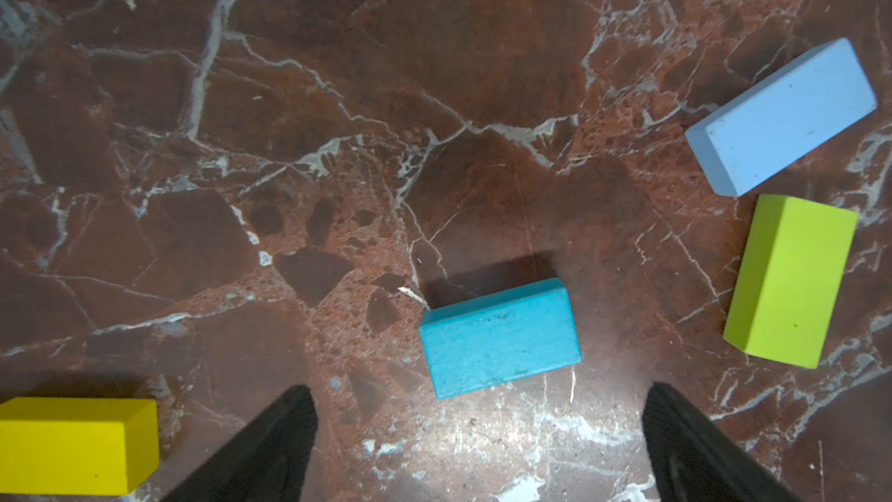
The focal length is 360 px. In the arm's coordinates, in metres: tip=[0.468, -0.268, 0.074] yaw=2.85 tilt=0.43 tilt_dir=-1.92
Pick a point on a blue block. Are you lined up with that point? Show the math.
Blue block: at (816, 97)
Where the gripper would land: (477, 332)
Offset right in the image: about 0.128 m
Offset up in the image: about 0.084 m
Image right, in the arm's axes = (cos(yaw), sin(yaw)) = (cos(2.85), sin(2.85)) = (-0.958, 0.287)
Image up, in the arm's axes = (-sin(yaw), cos(yaw)) = (-0.287, -0.958)
Move = offset right * image right + offset up * image up = 0.128 * (-0.958, 0.287) + 0.084 * (-0.287, -0.958) = (-0.147, -0.044) m
Target = tip + move = (0.468, -0.268) + (-0.147, -0.044) = (0.321, -0.312) m
Distance to move = sqrt((-0.147)^2 + (-0.044)^2) = 0.153 m
Lined up (within 0.02 m)? 0.153 >= 0.02, so no
